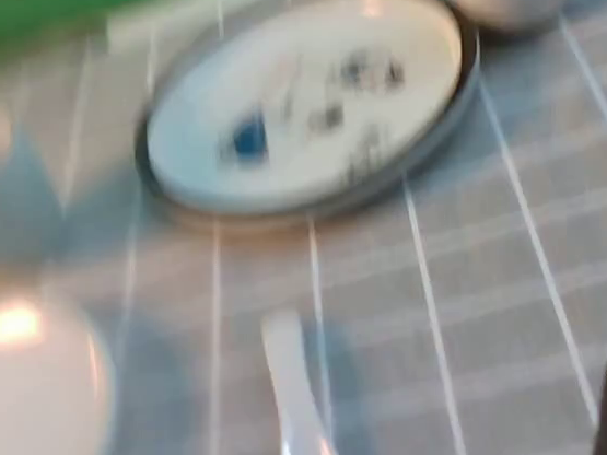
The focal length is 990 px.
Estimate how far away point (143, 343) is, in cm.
45.3
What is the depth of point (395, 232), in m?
0.448
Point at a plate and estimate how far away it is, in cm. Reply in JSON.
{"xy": [299, 109], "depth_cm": 53.3}
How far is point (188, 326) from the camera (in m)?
0.452
